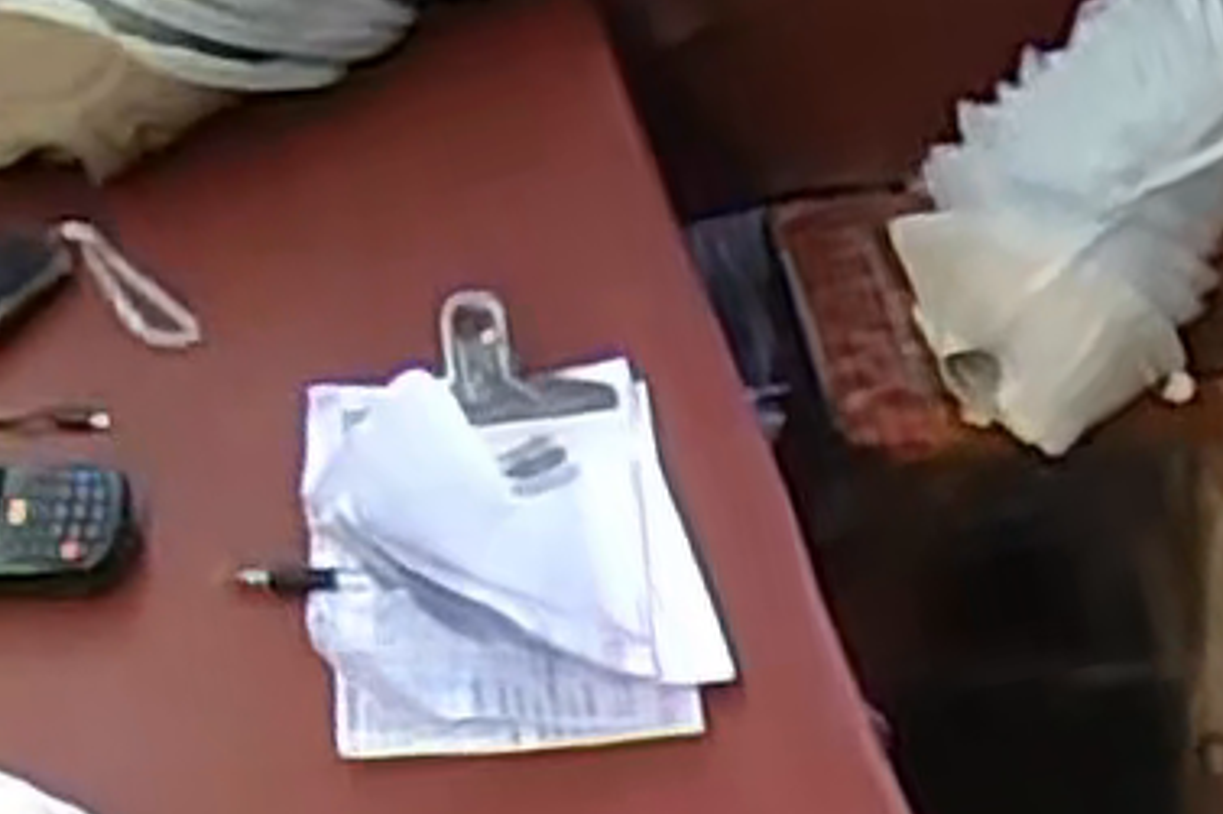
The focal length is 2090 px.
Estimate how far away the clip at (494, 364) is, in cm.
96.9
